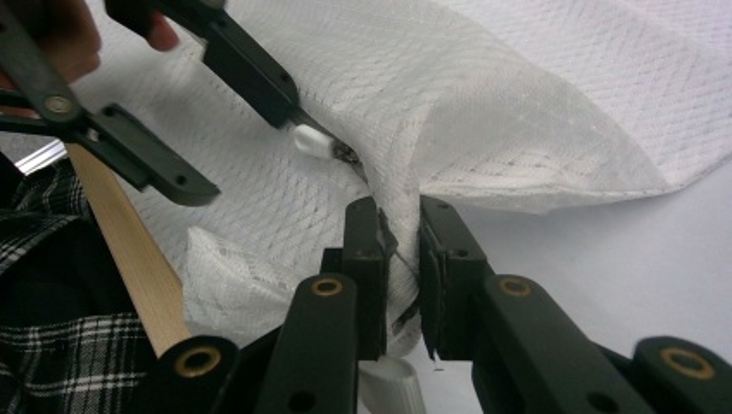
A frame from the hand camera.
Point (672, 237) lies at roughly 16 centimetres from the camera.
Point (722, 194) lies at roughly 17 centimetres from the camera.
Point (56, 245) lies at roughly 26 centimetres from the camera.
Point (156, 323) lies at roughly 17 centimetres from the camera.
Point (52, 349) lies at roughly 22 centimetres from the camera.
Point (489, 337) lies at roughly 7 centimetres from the camera.
